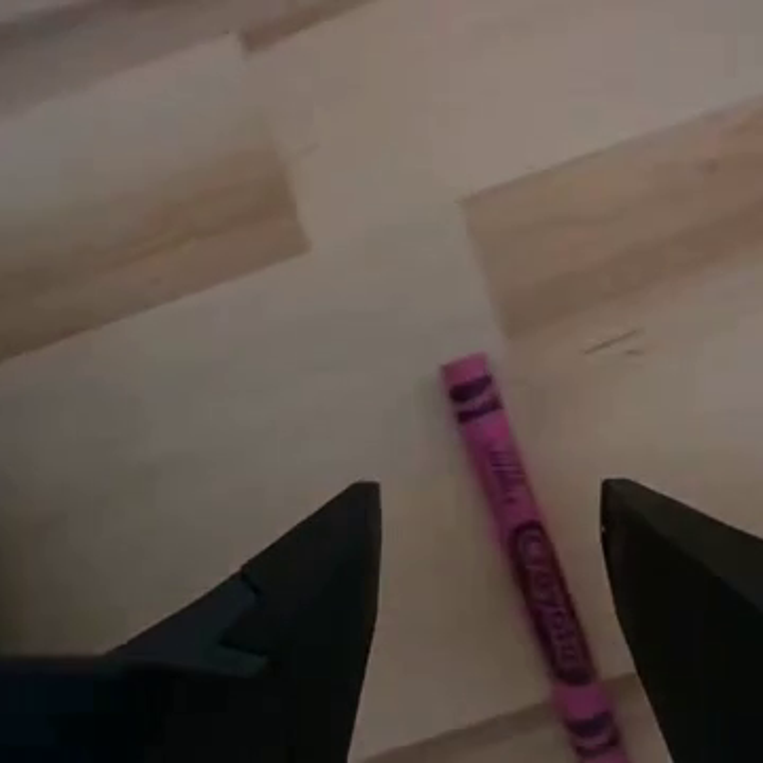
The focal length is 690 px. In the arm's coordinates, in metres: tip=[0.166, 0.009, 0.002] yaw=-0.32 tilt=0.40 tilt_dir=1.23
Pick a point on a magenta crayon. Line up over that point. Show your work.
Magenta crayon: pixel (518, 539)
Going straight down, the gripper lands at: (492, 497)
Error right in the image ≈ 0.005 m
Error up in the image ≈ -0.008 m
Image right, in the arm's axes = (cos(yaw), sin(yaw)) = (cos(-0.32), sin(-0.32)) = (0.949, -0.315)
Image up, in the arm's axes = (-sin(yaw), cos(yaw)) = (0.315, 0.949)
Move = error right × image right + error up × image up = 0.005 × (0.949, -0.315) + (-0.008) × (0.315, 0.949) = (0.002, -0.009) m
Target = tip + move = (0.166, 0.009) + (0.002, -0.009) = (0.168, 0.000) m
Distance to move = √(0.002² + (-0.009)²) = 0.009 m
Lined up to begin with (within 0.02 m)? 0.009 < 0.02, so yes
